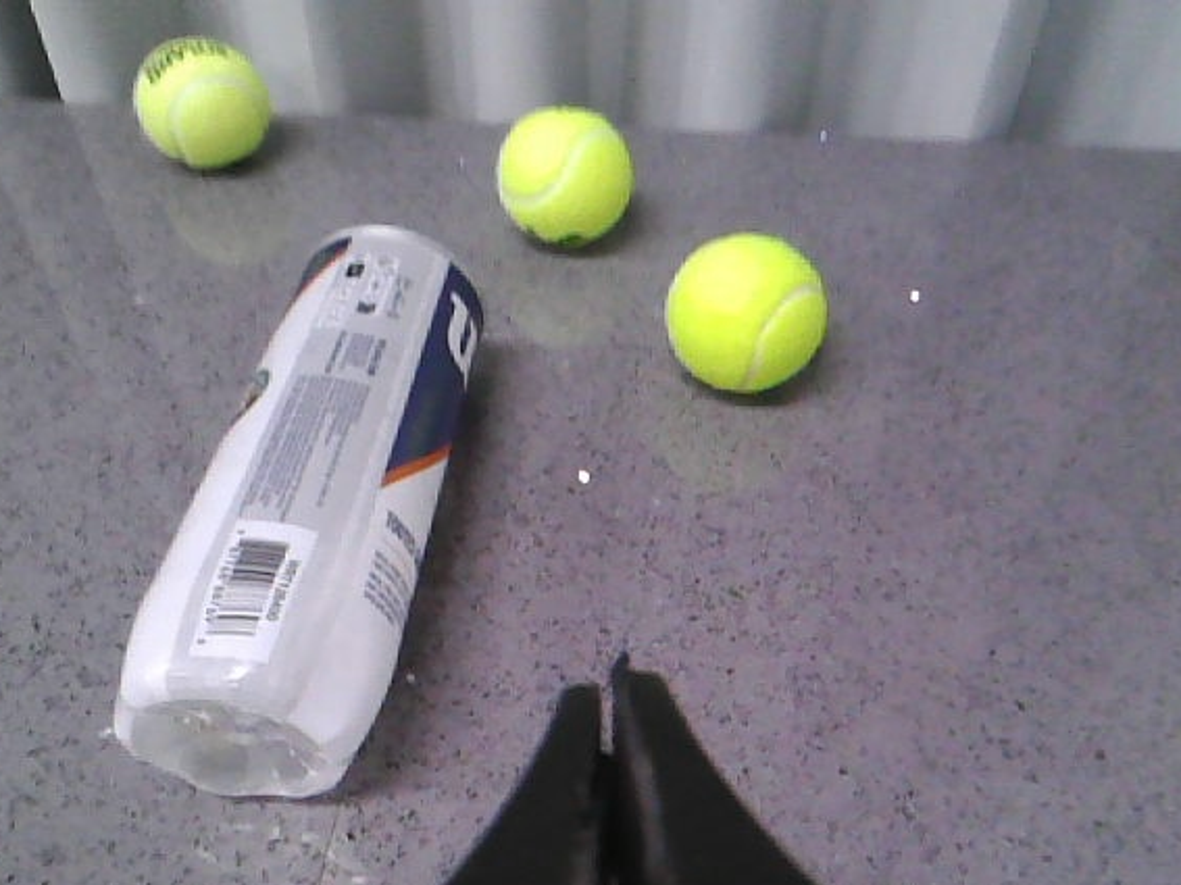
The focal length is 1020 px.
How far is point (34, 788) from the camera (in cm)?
31.1
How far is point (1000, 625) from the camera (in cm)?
36.2
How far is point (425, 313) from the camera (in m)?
0.378
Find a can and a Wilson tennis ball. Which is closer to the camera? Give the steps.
Can: pixel (261, 654), depth ≈ 27.2 cm
Wilson tennis ball: pixel (200, 98), depth ≈ 52.4 cm
Depths: 27.2 < 52.4
Closer to the camera: can
